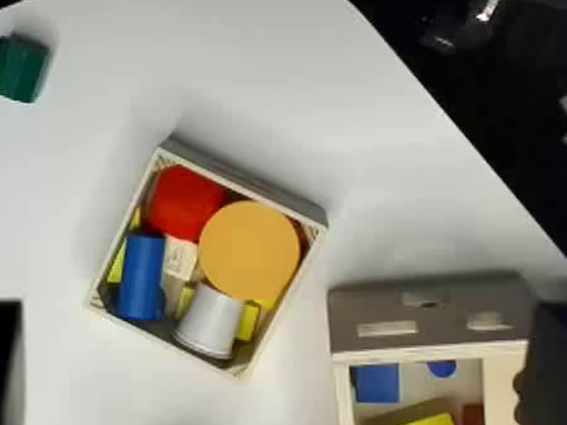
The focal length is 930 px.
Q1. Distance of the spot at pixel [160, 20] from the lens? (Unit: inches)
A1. The distance between the lens and the spot at pixel [160, 20] is 27.1 in.

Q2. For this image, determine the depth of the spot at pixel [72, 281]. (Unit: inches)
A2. The camera sees the spot at pixel [72, 281] at a depth of 28.6 in.

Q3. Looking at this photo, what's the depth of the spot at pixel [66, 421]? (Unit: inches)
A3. From where the picture was taken, the spot at pixel [66, 421] is about 29.4 in away.

